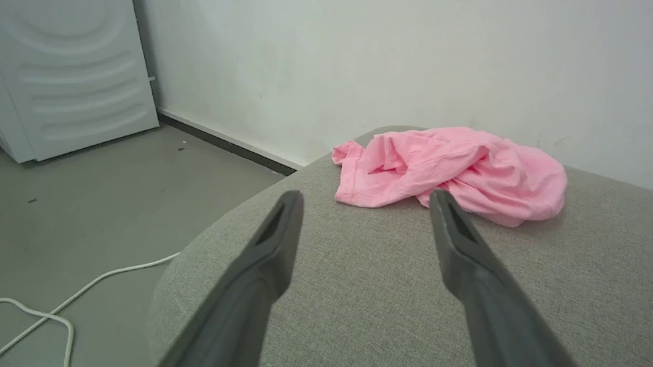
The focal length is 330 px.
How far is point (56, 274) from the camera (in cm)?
70.3
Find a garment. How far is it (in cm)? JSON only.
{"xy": [459, 170], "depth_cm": 33.6}
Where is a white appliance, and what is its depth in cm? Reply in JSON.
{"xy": [56, 41], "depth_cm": 99.4}
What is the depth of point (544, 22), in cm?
58.7
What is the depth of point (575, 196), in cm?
39.9
